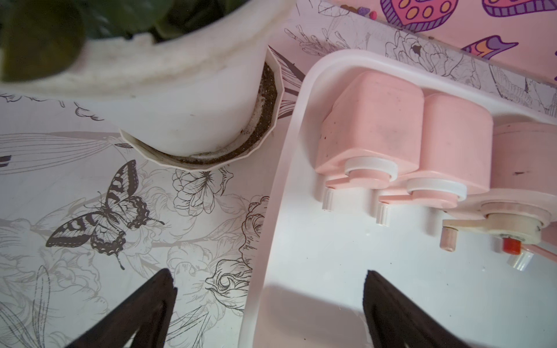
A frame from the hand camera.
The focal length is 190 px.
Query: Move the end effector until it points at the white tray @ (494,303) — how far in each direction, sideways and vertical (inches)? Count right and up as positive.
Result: [9.0, -4.5]
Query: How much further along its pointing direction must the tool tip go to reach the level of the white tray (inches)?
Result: 2.2
